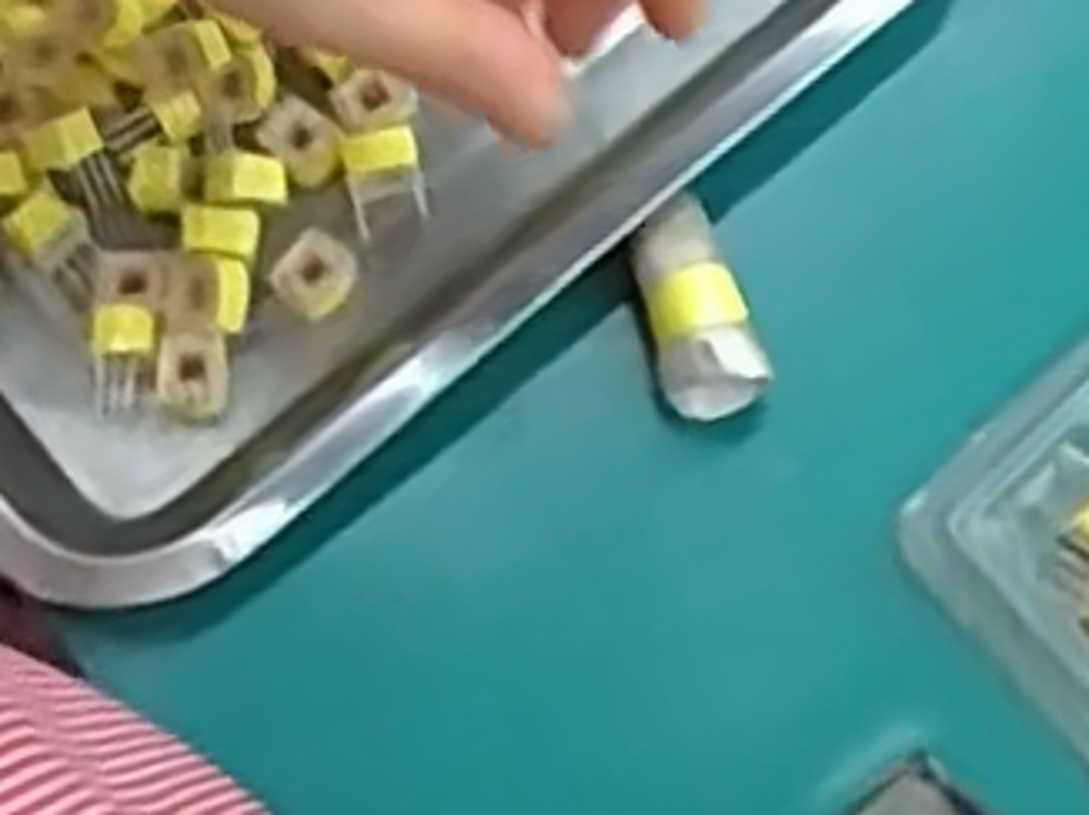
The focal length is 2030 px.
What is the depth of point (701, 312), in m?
0.430
